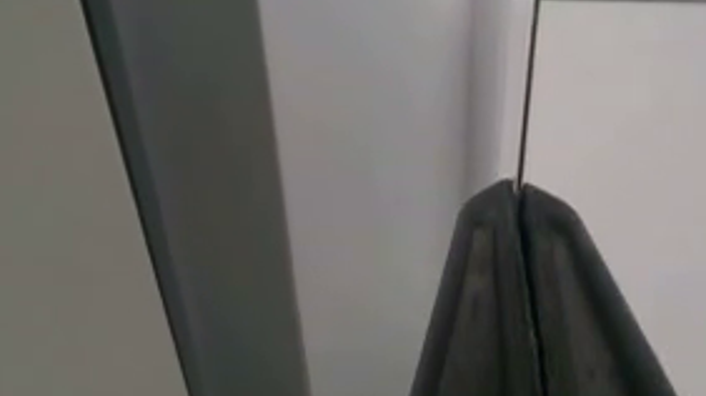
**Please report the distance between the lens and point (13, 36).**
Maybe 15.1 inches.

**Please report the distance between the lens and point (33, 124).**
Maybe 16.2 inches.

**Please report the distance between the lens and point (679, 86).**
Maybe 15.0 inches.

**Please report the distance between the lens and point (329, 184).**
Maybe 30.6 inches.

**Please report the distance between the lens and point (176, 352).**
Maybe 20.1 inches.

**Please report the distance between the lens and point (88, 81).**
Maybe 15.6 inches.

